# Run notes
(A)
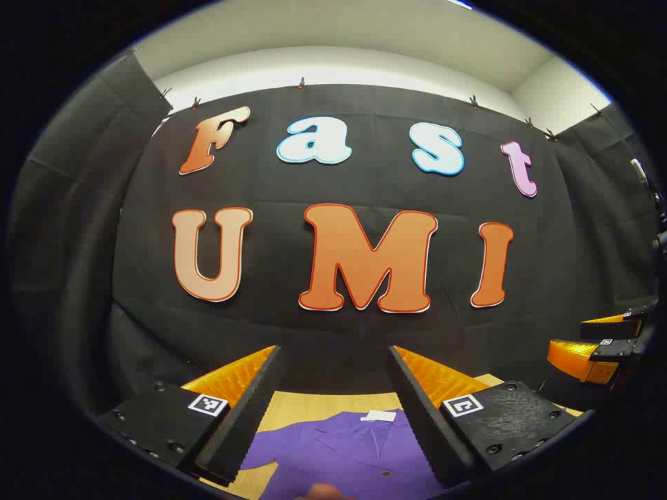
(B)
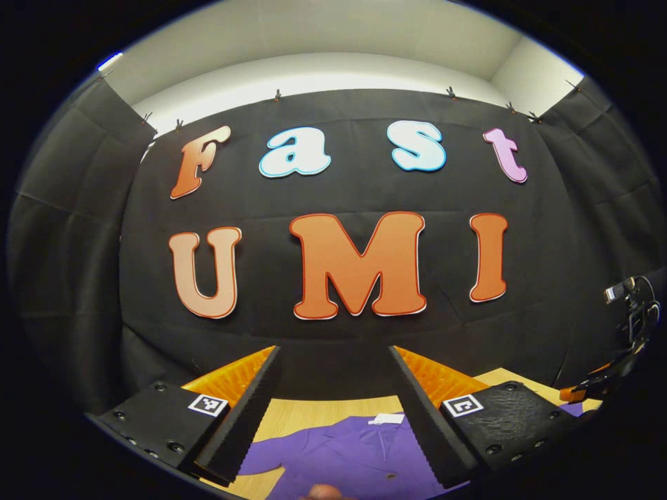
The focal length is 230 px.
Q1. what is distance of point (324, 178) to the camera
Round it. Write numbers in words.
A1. Seventy centimetres.

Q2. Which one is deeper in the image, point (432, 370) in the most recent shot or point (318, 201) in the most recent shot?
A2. Point (318, 201) in the most recent shot.

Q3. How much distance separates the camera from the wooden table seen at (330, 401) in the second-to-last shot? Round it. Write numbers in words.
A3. Sixty-three centimetres.

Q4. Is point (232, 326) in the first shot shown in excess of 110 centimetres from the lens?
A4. No.

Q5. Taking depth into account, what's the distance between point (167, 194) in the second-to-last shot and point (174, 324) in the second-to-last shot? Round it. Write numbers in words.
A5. Fifty-nine centimetres.

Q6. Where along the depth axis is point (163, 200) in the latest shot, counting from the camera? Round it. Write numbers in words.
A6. Seventy-five centimetres.

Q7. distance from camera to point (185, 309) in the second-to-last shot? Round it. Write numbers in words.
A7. Sixty-six centimetres.

